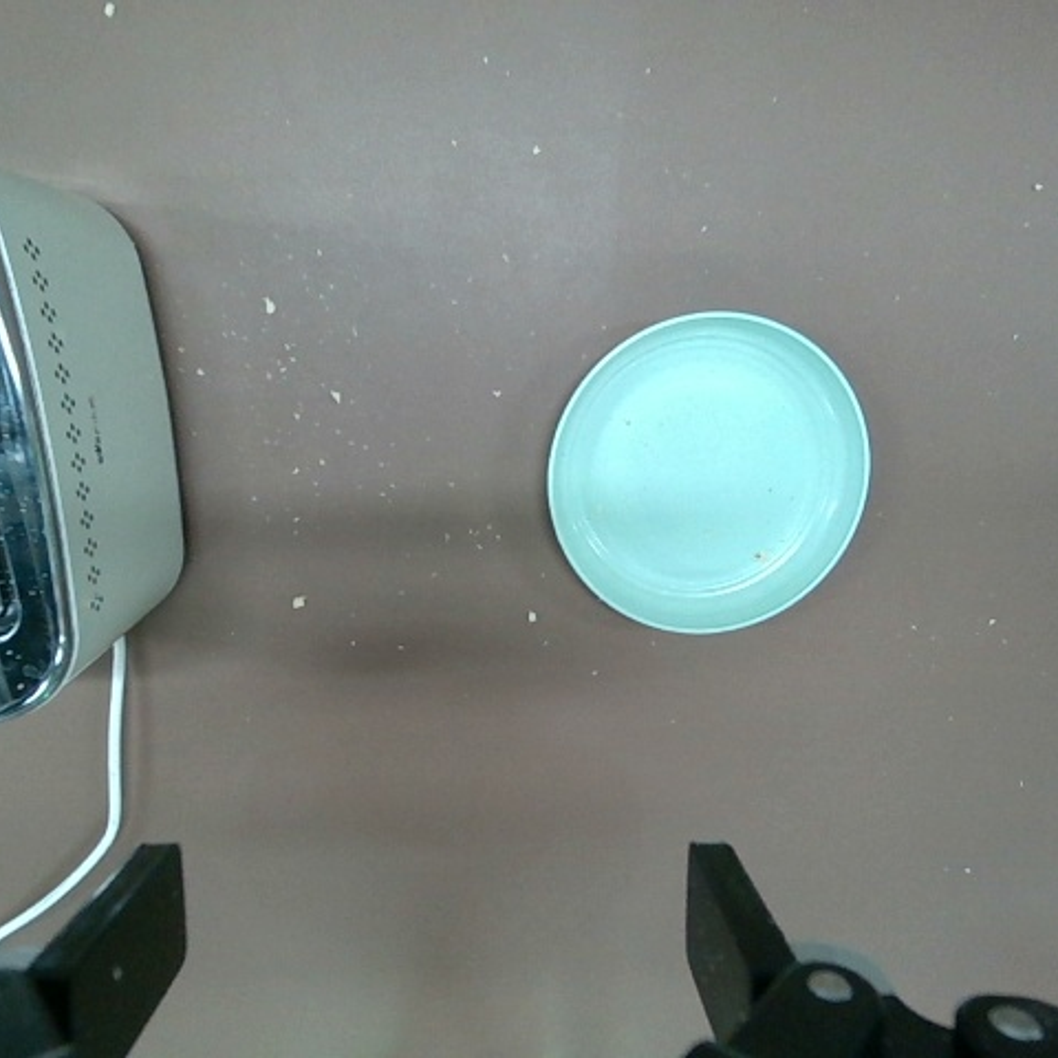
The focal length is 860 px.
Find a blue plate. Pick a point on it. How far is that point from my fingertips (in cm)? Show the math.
Where the fingertips would meet: pixel (438, 861), depth ≈ 16.4 cm
Blue plate: pixel (713, 452), depth ≈ 53.6 cm
Forward = object depth − fingertip depth = 53.6 − 16.4 = 37.2 cm
Right of the fingertips ≈ 14.9 cm
Down from the fingertips ≈ -11.6 cm
Distance = √(forward² + right² + down²) = √(37.2² + 14.9² + (-11.6)²) = 41.7 cm
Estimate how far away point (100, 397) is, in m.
0.41
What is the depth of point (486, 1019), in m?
0.64
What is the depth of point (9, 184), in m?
0.36
